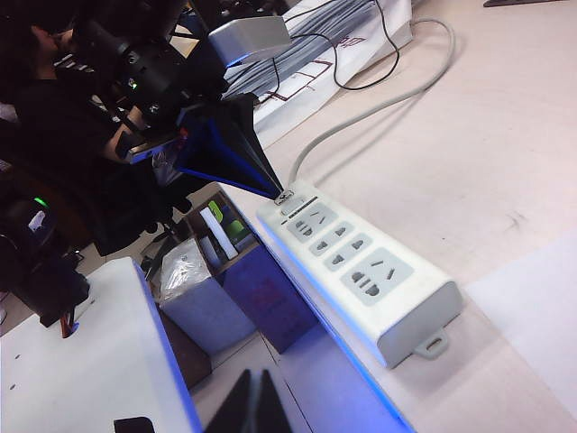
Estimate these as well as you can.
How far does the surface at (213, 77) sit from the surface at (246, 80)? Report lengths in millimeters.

393 mm.

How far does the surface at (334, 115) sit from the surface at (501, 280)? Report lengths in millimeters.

359 mm.

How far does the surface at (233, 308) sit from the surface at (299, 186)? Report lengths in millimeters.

855 mm.

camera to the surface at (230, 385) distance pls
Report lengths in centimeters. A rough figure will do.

113 cm.

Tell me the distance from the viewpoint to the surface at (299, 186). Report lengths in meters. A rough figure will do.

0.36 m.

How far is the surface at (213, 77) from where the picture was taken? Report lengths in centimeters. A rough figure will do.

31 cm.

